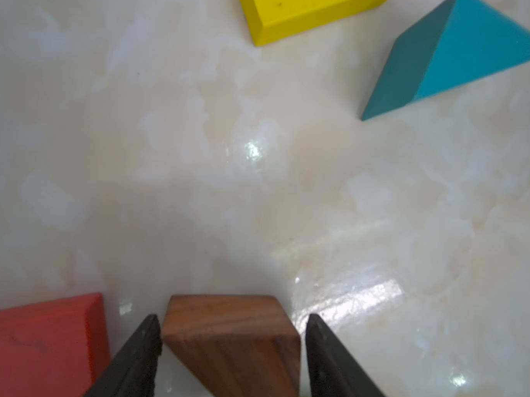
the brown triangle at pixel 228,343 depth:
3.1 in
